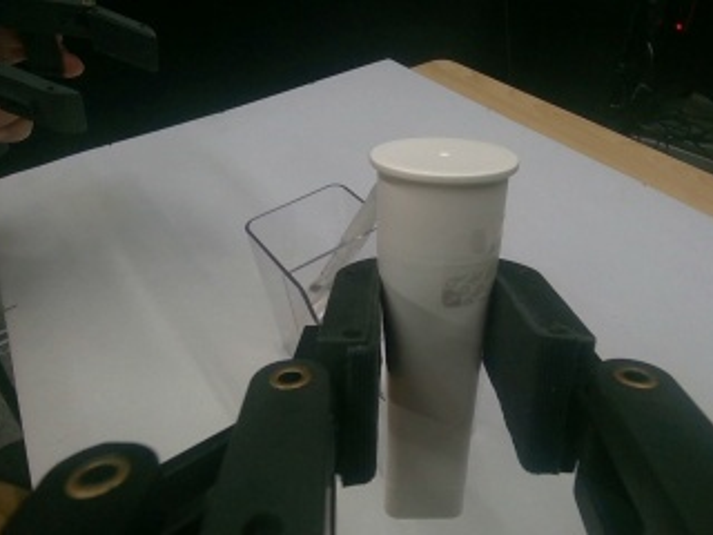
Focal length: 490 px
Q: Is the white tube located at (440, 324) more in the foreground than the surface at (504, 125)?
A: yes
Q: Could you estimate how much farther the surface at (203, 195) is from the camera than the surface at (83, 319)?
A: It's 0.106 m deeper.
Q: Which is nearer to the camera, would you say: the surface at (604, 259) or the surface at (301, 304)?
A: That would be the surface at (301, 304).
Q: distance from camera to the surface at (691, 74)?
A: 1.727 m from the camera.
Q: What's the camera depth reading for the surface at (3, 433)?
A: Its depth is about 1.093 m.
